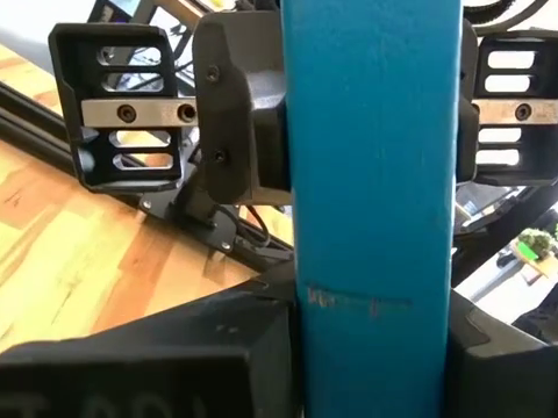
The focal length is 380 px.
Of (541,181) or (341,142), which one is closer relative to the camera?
(341,142)

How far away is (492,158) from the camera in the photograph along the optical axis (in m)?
0.153

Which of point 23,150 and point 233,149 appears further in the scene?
point 23,150

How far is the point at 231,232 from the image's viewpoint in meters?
0.517

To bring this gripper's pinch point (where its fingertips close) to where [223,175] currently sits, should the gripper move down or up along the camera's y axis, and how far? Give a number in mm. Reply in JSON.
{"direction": "up", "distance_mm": 31}

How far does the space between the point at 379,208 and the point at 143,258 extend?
407mm

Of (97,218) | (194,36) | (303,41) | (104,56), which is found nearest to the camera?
(303,41)

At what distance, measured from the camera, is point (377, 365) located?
67 millimetres

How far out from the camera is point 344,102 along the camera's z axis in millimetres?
62

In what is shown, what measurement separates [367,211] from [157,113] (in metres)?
0.102

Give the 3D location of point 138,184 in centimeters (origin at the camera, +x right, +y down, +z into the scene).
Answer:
(-5.5, -1.0, 15.6)

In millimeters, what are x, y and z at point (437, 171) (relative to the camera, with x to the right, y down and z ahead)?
(27, -6, 62)

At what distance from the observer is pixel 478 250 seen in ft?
1.666

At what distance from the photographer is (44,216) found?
15.63 inches

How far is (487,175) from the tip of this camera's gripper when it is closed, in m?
0.089

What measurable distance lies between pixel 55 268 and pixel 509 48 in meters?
0.386

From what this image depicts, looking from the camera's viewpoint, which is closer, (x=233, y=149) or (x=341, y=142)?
(x=341, y=142)

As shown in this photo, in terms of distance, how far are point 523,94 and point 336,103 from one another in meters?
0.120

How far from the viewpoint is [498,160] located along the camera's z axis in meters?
0.152

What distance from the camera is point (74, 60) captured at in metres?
0.134

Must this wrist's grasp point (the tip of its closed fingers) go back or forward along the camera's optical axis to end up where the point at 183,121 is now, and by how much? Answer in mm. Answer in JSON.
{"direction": "forward", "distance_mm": 35}

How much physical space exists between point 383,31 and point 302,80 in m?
0.015

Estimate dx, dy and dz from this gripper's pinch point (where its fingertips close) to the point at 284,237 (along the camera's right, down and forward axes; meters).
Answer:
(-0.011, 0.025, 0.494)

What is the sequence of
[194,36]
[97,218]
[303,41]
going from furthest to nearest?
[97,218] → [194,36] → [303,41]

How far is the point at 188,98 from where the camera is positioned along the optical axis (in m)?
0.142

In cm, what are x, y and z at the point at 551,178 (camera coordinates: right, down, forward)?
(11.2, -1.3, 14.4)
